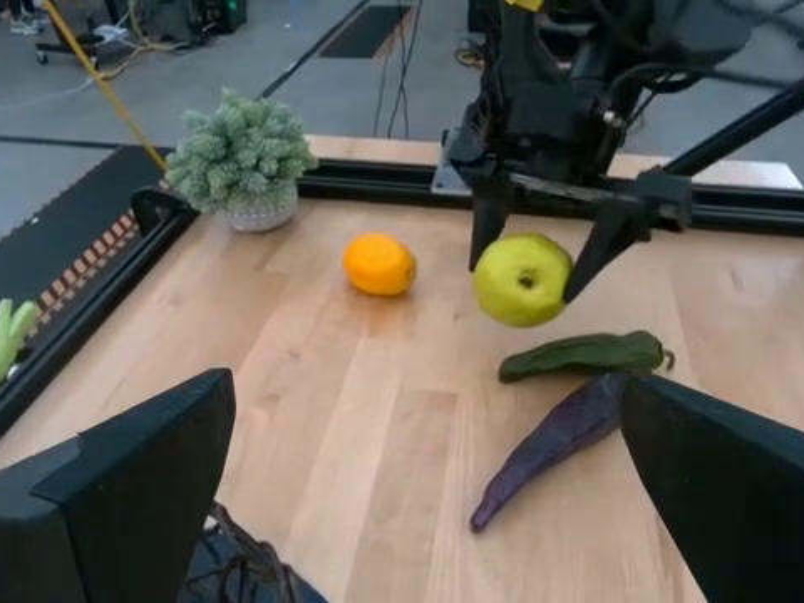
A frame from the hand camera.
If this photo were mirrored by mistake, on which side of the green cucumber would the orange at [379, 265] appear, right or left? right
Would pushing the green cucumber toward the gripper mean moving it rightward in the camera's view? no
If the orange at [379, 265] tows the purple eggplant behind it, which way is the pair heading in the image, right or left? left
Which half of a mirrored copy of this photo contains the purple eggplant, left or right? left
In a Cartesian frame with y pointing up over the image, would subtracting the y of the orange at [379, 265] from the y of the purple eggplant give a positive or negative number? negative
